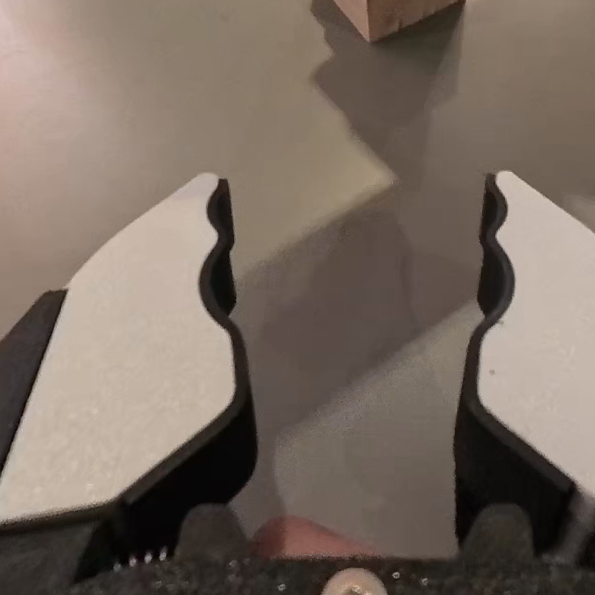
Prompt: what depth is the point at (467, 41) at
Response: 21.5 centimetres

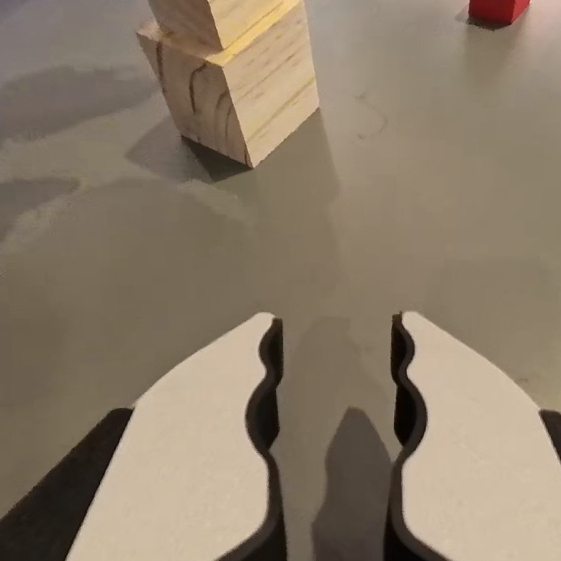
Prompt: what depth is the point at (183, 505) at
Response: 7.2 centimetres

